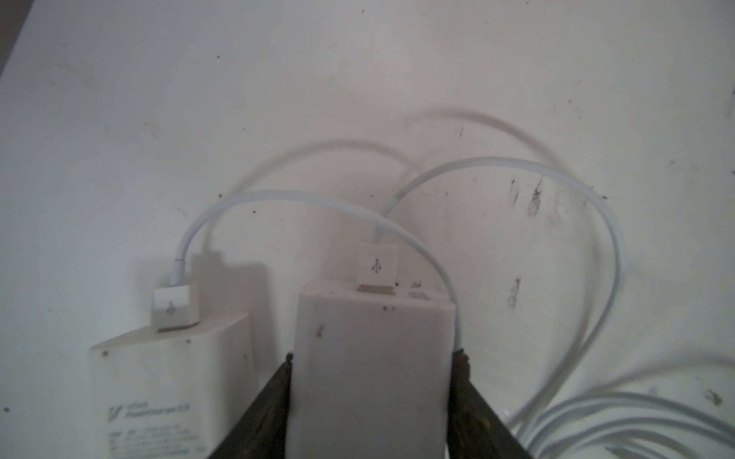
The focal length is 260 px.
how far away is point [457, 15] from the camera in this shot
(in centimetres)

11.2 cm

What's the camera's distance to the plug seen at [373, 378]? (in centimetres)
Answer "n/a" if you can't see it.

7.5 cm

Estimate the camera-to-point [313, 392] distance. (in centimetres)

7.6 cm

